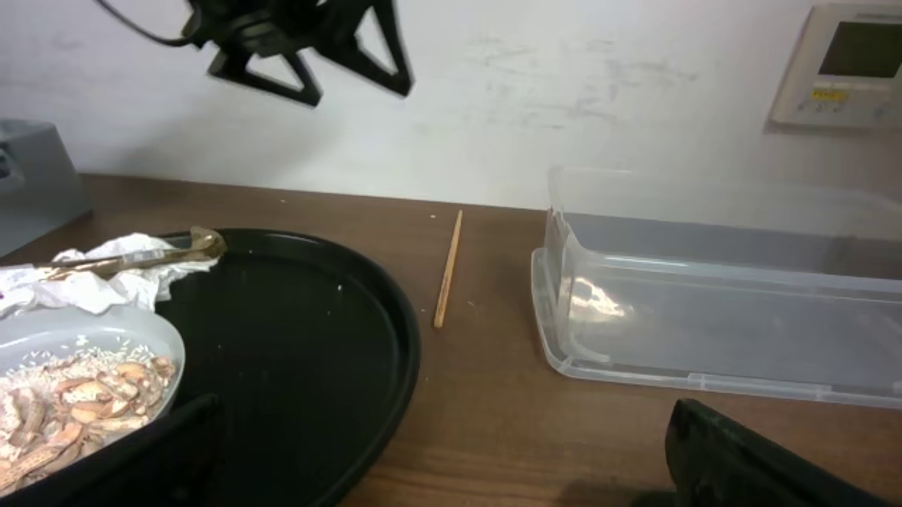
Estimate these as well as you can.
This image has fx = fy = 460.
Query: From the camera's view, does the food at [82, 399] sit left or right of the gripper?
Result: left
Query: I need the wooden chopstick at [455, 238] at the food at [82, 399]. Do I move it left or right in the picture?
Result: left
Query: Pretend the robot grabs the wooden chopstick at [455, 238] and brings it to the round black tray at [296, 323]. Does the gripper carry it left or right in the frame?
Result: left
